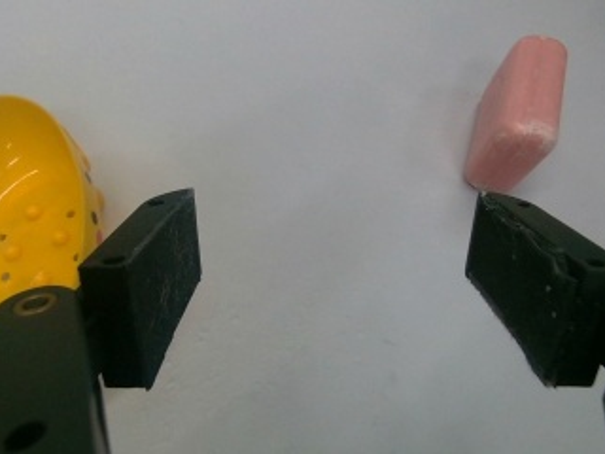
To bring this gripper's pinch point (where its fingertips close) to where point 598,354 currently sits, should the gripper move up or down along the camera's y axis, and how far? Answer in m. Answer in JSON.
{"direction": "down", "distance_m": 0.028}

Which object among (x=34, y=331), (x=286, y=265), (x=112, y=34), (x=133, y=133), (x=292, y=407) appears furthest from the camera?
(x=112, y=34)

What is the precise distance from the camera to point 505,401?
0.194 meters

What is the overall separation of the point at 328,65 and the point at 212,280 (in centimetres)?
16.6

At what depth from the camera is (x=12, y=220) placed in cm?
19.8

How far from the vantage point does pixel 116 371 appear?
0.255 feet

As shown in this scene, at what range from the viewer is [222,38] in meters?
0.287

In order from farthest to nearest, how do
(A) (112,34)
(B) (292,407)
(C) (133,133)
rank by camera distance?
(A) (112,34) → (C) (133,133) → (B) (292,407)

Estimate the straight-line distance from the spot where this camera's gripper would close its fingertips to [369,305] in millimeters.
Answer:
116

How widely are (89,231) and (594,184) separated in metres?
0.279

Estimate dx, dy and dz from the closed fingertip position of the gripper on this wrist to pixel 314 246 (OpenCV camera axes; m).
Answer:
(0.000, 0.015, 0.116)

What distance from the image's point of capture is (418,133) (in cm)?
25.9

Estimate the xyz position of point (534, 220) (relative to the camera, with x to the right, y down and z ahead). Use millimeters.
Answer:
(50, -1, 87)

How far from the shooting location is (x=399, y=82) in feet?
0.905

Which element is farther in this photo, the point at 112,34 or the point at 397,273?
the point at 112,34

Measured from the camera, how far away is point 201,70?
0.274 metres

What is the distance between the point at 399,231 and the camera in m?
0.229

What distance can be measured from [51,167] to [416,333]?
200 mm

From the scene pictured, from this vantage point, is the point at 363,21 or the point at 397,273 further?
the point at 363,21

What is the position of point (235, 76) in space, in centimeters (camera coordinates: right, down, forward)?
(-4.5, -10.0, 27.3)

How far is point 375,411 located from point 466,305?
72mm

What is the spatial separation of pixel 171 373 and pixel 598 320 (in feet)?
0.574

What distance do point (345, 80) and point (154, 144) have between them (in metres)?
0.130

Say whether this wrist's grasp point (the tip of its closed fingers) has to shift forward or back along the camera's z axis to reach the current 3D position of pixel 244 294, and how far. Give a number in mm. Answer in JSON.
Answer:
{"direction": "forward", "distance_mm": 103}

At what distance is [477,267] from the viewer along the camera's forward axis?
0.103 metres

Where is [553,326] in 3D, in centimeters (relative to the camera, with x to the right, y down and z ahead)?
(4.7, 1.9, 7.6)

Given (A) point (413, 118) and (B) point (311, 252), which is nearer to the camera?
(B) point (311, 252)
